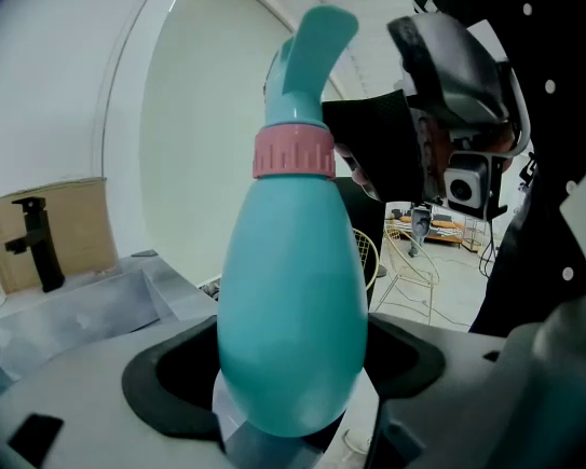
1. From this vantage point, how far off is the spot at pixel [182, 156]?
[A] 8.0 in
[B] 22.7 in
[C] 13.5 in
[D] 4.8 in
B
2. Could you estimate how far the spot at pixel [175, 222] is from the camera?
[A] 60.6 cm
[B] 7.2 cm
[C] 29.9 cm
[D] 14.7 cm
A
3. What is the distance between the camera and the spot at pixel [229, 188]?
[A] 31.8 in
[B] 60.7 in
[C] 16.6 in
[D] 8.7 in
A
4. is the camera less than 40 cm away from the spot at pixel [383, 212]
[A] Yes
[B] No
B
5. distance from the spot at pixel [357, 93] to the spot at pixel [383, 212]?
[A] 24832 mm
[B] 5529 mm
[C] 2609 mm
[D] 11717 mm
C
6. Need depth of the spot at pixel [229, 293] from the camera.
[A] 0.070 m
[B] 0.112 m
A
